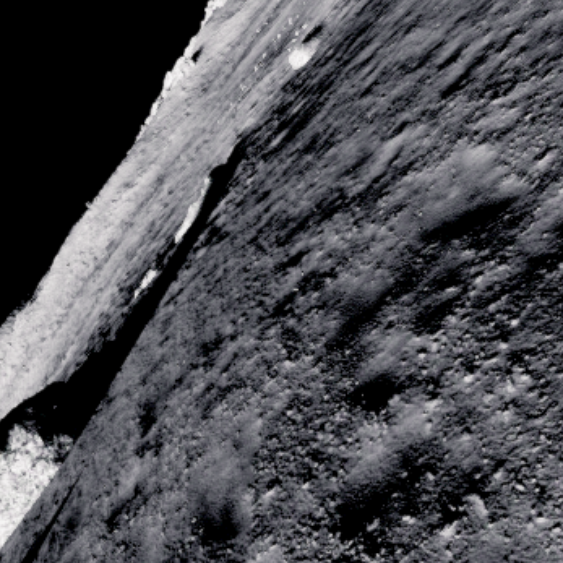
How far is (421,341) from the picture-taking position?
4.69 m

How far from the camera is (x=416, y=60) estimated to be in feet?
30.5

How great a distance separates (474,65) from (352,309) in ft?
13.2

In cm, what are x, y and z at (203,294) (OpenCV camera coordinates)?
(-180, 23, 1267)

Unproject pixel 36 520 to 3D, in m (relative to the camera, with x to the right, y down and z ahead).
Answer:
(-5.52, 5.33, 13.18)

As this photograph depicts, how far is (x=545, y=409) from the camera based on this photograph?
3.24 metres

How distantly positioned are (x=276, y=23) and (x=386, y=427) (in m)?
48.8

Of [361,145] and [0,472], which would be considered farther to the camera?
[0,472]

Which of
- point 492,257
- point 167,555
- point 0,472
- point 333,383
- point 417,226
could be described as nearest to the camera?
point 492,257

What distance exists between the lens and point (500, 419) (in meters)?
3.50

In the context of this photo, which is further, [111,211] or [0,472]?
[111,211]

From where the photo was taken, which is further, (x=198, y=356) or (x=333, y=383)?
(x=198, y=356)

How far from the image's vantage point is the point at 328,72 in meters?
16.0

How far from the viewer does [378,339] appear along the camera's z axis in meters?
5.28

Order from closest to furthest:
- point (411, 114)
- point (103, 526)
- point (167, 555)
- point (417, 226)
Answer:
point (417, 226)
point (167, 555)
point (411, 114)
point (103, 526)

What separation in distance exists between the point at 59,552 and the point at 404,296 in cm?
823

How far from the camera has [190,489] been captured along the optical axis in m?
6.96

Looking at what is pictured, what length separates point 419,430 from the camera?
4088 mm

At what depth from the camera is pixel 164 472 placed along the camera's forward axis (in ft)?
26.3

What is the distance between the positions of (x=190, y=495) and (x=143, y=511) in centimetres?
138

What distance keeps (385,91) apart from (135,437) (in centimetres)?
815

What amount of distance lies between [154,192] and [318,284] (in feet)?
176

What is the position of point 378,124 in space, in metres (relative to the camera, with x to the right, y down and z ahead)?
(1.79, -2.90, 9.09)
